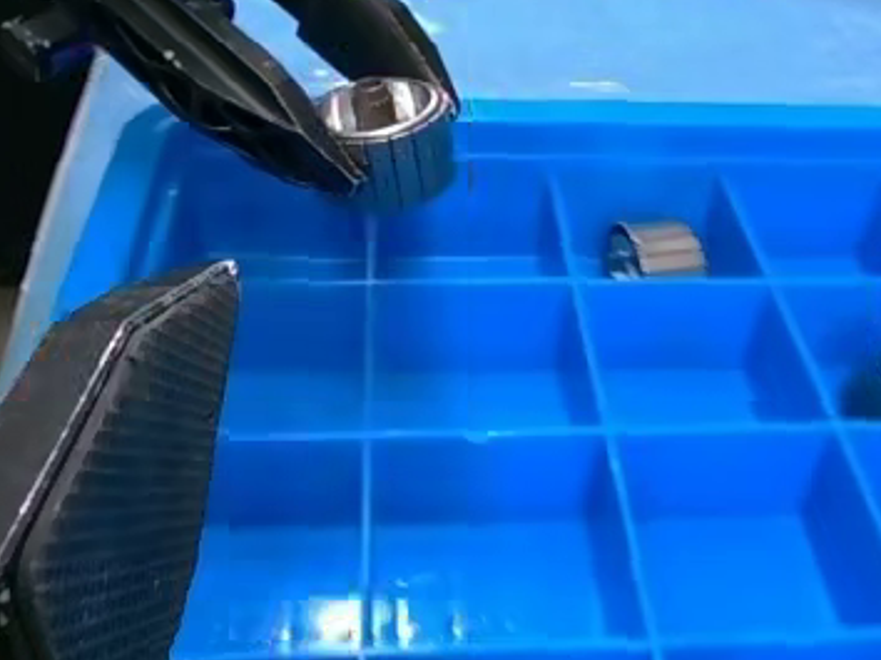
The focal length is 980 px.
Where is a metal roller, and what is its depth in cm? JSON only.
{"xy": [394, 120], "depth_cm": 23.2}
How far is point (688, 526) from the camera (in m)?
0.230
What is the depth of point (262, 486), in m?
0.219
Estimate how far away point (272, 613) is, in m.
0.211
